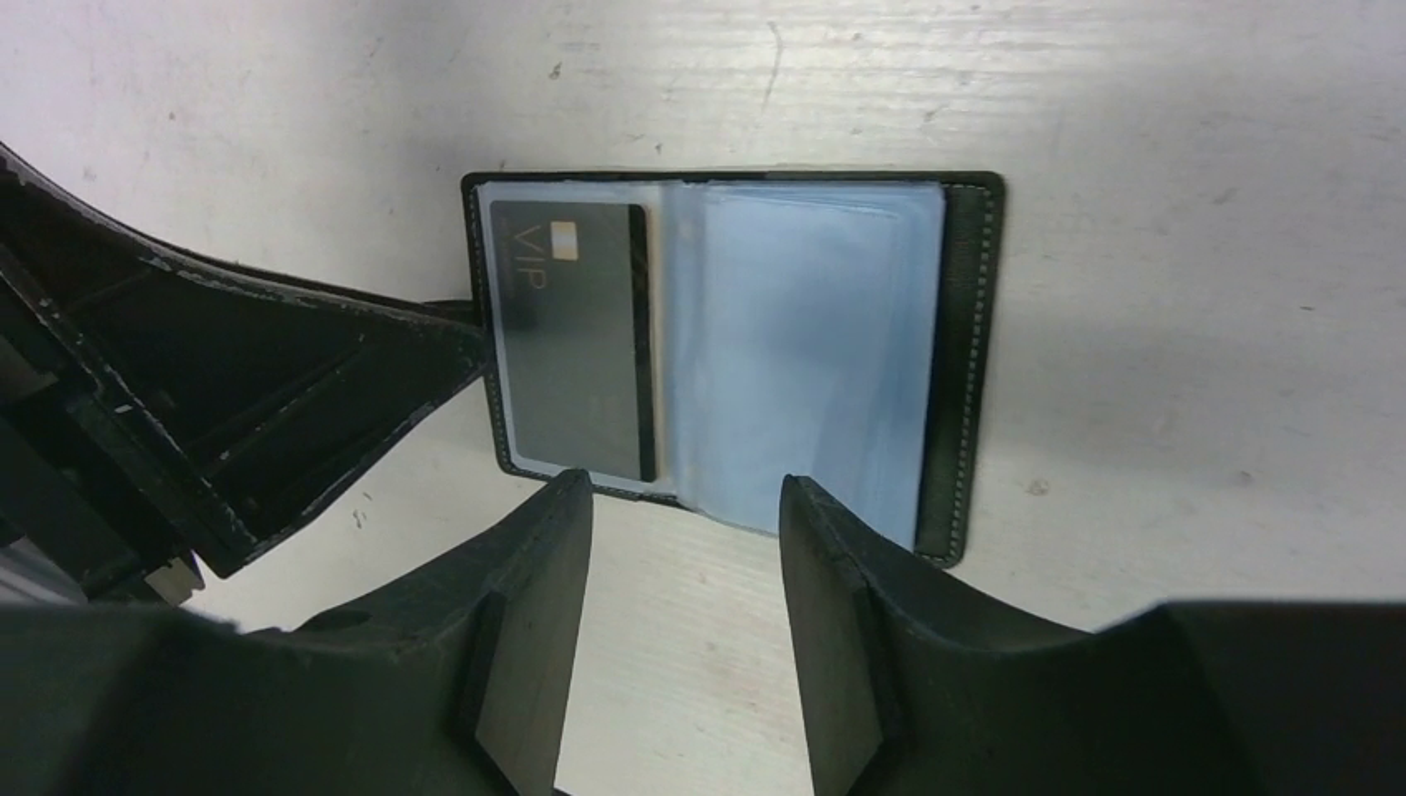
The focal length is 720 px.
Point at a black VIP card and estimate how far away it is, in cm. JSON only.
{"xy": [569, 244], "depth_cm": 21.0}
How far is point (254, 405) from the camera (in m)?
0.16
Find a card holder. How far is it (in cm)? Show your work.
Position in the image: (740, 315)
Edge pixels: (732, 173), (732, 523)
Span in the image = 523 - 173 = 350 px
True span ~ 10.0 cm
Distance = focal length * true span / span in the image = 720 * 10.0 / 350 = 20.6 cm
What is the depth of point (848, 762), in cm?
8.2
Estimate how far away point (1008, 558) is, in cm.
19.4
